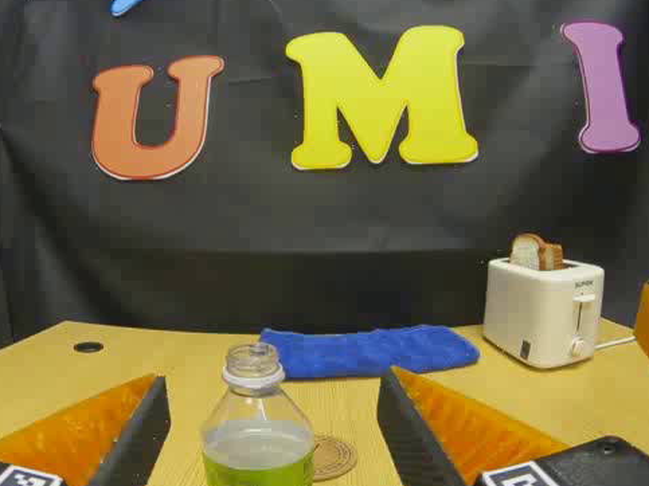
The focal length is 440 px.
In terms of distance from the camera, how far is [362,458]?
0.363 m

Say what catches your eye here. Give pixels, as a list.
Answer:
- water bottle (257, 459)

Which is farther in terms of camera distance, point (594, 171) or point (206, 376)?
point (594, 171)

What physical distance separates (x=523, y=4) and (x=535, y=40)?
9.7 cm

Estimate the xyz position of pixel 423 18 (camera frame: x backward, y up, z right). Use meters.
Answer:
(-0.699, 0.477, 0.204)

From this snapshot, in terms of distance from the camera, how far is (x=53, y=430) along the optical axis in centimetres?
9.6

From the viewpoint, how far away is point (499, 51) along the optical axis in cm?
69.1

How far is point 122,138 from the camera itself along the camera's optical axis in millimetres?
764

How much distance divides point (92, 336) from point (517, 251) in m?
0.745

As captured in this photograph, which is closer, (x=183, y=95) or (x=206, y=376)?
(x=206, y=376)

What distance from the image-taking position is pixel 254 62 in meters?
0.743

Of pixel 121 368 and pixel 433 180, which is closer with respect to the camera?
pixel 121 368

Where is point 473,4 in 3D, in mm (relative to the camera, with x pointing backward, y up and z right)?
(-689, 518, 313)

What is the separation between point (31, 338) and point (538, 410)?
79.2cm

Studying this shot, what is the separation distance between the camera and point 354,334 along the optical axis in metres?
0.688

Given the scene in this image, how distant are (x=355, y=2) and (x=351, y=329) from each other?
70.4 cm

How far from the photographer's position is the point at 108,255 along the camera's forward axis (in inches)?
30.15

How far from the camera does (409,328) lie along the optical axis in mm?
714
